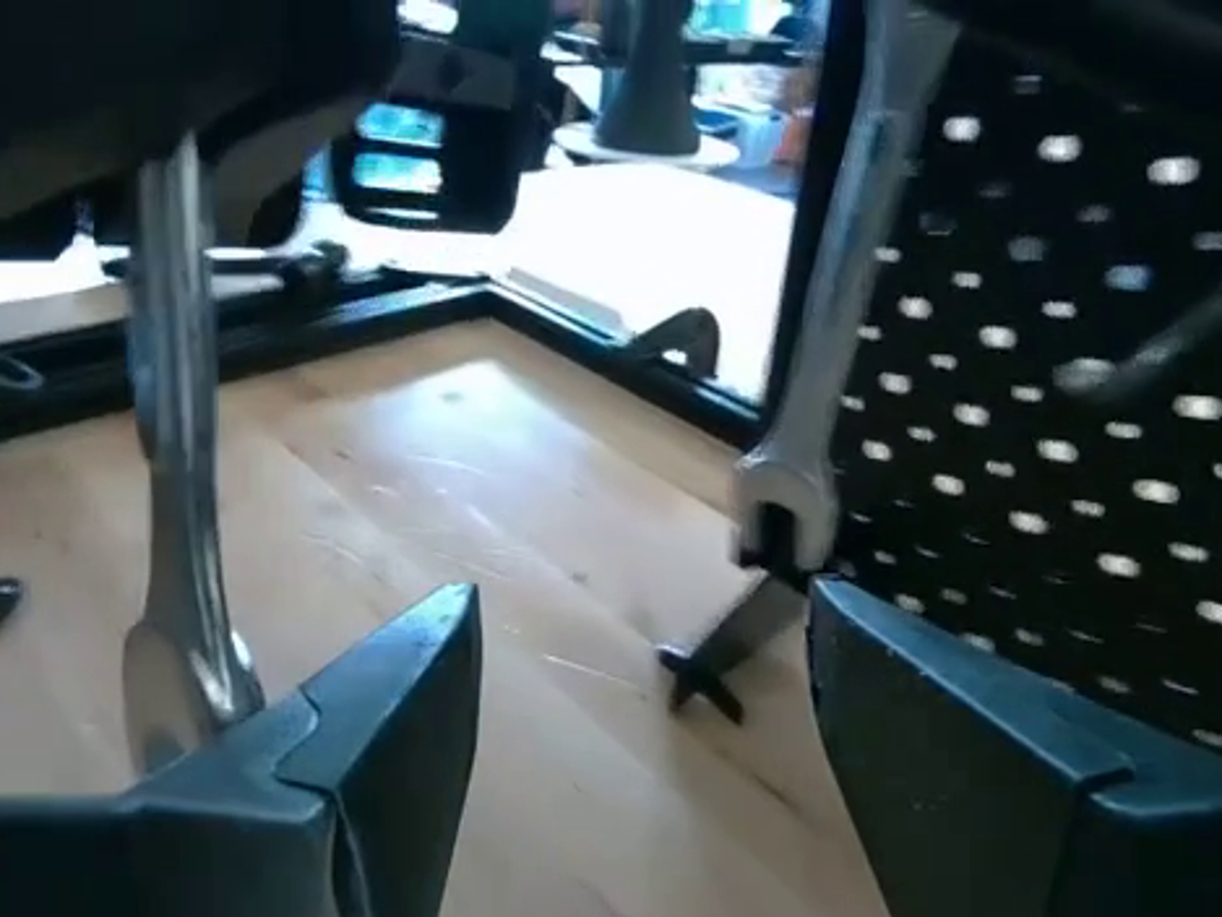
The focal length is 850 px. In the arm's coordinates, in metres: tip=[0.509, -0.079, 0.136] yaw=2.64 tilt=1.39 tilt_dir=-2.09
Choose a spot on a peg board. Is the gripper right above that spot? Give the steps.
Peg board: pixel (1126, 444)
Going straight down, the gripper lands: below the picture
Gap right in the picture ≈ 0.139 m
Gap up in the picture ≈ 0.110 m
Picture right, in the arm's axes = (cos(yaw), sin(yaw)) = (cos(2.64), sin(2.64)) = (-0.877, 0.481)
Picture up, in the arm's axes = (-sin(yaw), cos(yaw)) = (-0.481, -0.877)
Move = gap right * picture right + gap up * picture up = 0.139 * (-0.877, 0.481) + 0.110 * (-0.481, -0.877) = (-0.175, -0.030) m
Goal = tip + move = (0.509, -0.079) + (-0.175, -0.030) = (0.334, -0.109) m
Distance to move = sqrt((-0.175)^2 + (-0.030)^2) = 0.178 m
Lined up (within 0.02 m)? 0.178 >= 0.02, so no
